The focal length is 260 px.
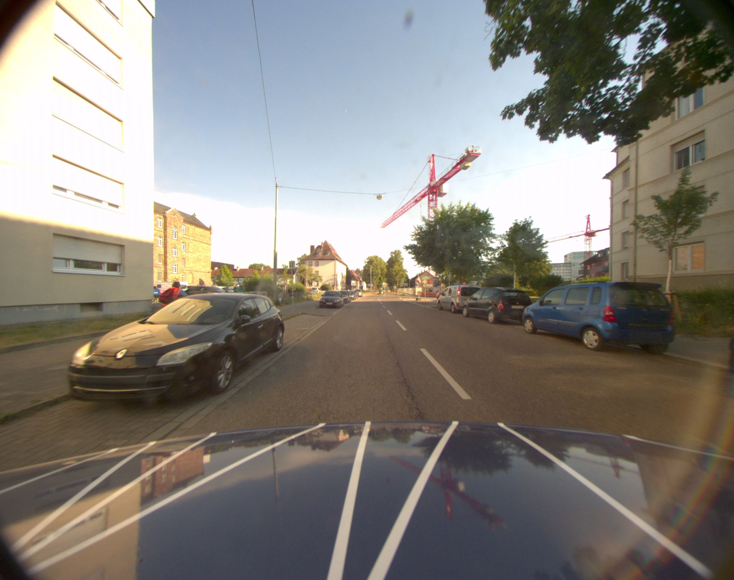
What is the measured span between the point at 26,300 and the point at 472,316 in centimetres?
1680

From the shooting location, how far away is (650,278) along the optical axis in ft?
54.2

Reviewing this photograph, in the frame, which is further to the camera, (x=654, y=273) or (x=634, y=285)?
(x=634, y=285)

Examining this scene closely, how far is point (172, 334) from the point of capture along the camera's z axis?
13.3 ft

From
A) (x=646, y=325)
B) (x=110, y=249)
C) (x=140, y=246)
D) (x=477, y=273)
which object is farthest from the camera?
(x=477, y=273)

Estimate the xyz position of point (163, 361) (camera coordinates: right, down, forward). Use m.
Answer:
(-2.58, 0.87, 3.25)

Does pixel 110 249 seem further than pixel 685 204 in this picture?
Yes

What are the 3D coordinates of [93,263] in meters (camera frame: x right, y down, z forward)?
(-11.14, -1.20, 10.45)

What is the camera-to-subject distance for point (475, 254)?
2662 cm

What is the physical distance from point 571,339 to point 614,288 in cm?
2848

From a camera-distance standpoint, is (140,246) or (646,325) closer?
(646,325)

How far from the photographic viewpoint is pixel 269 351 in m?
6.00

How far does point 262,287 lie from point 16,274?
52.8 feet

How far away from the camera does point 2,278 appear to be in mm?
7881

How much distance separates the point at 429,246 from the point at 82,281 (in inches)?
989

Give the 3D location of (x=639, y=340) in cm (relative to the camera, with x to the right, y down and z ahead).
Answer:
(591, 104, 563)

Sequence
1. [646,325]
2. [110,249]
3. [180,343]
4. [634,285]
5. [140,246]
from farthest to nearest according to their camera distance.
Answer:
[634,285]
[140,246]
[110,249]
[646,325]
[180,343]

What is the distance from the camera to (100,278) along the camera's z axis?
34.8 feet

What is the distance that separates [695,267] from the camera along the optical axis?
14423mm

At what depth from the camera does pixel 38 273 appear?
8.71 meters

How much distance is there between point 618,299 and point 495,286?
26.1 m

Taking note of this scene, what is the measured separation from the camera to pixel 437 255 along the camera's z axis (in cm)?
2622

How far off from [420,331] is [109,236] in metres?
13.7
